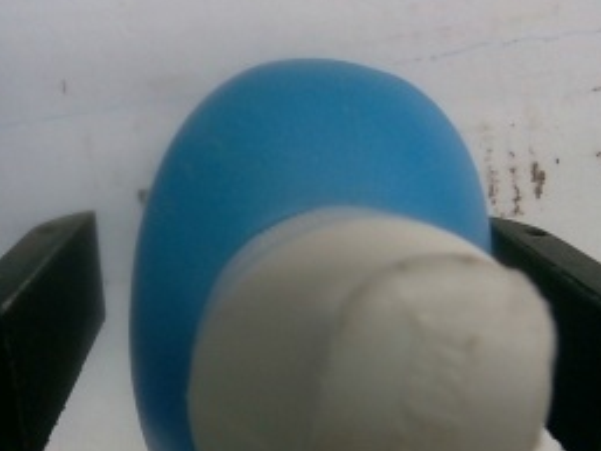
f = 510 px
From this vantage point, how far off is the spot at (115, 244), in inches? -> 8.7 in
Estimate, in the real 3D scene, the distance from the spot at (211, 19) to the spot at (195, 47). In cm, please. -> 1.4 cm
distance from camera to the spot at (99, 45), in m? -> 0.208 m
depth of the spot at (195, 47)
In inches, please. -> 8.5 in
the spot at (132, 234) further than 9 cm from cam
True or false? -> True
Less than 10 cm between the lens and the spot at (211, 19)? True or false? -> False
